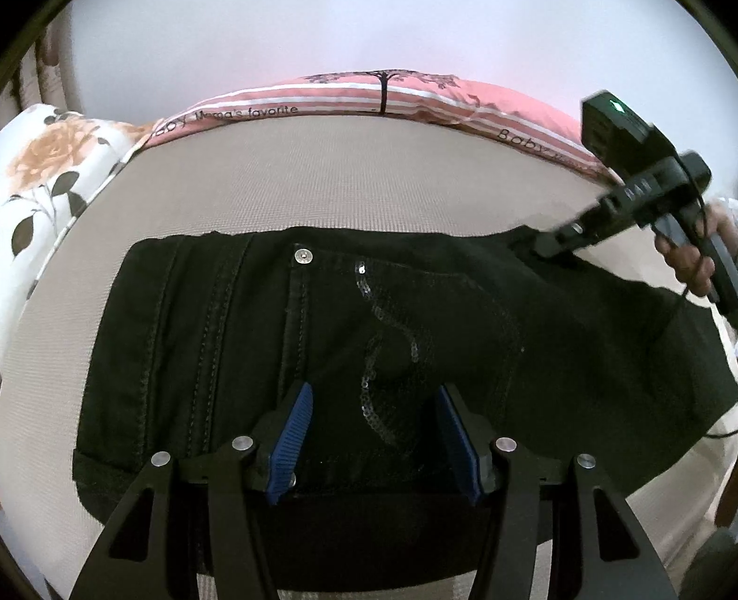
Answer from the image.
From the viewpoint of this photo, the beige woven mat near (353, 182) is 27 cm away.
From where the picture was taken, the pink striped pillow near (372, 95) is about 33 cm away.
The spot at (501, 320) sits 15 cm from the camera.
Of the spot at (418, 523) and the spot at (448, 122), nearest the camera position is the spot at (418, 523).
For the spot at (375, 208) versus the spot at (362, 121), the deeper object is the spot at (362, 121).
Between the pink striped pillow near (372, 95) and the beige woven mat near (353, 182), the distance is 18 cm.
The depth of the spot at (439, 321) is 15 cm.
